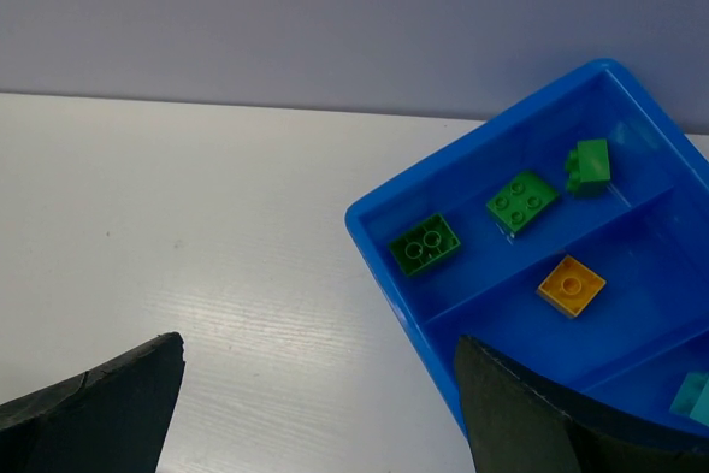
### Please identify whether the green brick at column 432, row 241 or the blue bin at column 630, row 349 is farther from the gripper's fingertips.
blue bin

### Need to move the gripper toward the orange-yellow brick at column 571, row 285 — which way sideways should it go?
right

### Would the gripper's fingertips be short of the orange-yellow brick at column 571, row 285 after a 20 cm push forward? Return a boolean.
false

